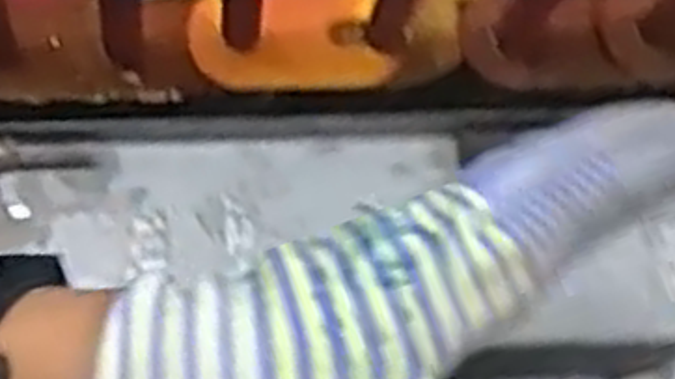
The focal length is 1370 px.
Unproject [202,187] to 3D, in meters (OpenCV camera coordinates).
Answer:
(-0.056, -0.001, 0.561)

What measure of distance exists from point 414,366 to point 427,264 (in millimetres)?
25

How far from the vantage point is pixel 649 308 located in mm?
578

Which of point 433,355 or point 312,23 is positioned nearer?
point 433,355

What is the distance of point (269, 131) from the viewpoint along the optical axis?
56.7 cm

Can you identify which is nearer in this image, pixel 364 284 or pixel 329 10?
pixel 364 284

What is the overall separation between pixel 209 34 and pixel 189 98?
2.7 cm

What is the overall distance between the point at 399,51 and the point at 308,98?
42 mm

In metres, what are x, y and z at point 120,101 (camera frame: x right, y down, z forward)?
(-0.087, -0.035, 0.545)

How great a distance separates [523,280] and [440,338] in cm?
2.7

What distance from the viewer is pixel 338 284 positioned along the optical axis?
35.2 centimetres

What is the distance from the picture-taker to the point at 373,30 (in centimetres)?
55.1

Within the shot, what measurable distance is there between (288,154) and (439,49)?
76mm

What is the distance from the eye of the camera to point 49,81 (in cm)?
54.2

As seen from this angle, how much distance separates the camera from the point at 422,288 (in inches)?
13.53

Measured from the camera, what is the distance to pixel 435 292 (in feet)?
1.125

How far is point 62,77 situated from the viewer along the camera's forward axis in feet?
1.777

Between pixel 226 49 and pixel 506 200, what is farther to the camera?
pixel 226 49

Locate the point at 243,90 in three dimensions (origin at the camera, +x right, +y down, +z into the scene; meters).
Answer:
(-0.038, -0.040, 0.555)

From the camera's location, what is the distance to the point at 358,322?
1.129ft
